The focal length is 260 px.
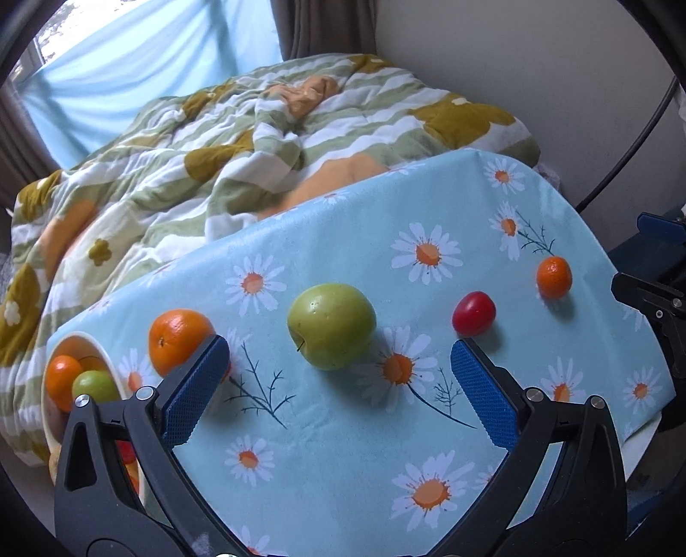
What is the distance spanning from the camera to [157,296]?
0.207 meters

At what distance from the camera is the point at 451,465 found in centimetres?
13.3

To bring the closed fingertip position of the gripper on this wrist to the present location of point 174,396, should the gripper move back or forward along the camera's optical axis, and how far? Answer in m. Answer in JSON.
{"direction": "back", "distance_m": 0.066}

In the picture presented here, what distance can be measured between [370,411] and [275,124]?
59.9 cm

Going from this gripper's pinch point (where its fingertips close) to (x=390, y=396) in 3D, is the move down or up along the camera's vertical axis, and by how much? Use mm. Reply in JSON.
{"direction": "down", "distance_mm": 58}

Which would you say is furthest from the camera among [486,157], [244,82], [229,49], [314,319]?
[229,49]

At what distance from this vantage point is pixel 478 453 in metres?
0.134

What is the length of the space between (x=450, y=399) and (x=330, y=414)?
0.085 m

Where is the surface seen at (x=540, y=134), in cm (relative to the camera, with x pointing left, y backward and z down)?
(-60.1, -55.7, -38.6)

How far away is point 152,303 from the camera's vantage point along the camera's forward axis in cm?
20.4

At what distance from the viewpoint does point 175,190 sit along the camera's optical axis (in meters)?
0.505

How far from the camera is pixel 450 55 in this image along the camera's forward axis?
670mm

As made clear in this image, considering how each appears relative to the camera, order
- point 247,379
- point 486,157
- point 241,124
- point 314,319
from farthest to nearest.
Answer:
point 241,124 → point 486,157 → point 247,379 → point 314,319

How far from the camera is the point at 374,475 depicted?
0.135 m

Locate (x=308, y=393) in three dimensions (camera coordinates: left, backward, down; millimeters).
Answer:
(23, -167, 92)

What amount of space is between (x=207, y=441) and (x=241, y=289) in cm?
13.0

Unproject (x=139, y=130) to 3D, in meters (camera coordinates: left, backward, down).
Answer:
(0.758, -0.678, -0.494)

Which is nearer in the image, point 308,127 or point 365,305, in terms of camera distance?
point 365,305

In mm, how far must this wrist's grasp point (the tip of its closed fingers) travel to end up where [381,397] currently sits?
73

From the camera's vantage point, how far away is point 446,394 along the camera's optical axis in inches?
6.31

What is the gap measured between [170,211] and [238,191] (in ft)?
0.778

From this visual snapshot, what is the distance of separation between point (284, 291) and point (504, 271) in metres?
0.191

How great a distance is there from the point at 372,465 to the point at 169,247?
470 mm

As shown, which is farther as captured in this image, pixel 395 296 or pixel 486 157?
pixel 486 157

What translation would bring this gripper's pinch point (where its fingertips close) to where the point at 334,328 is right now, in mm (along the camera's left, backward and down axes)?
(3, -13, 2)

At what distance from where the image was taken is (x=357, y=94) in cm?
67.6

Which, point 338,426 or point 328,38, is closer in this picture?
point 338,426
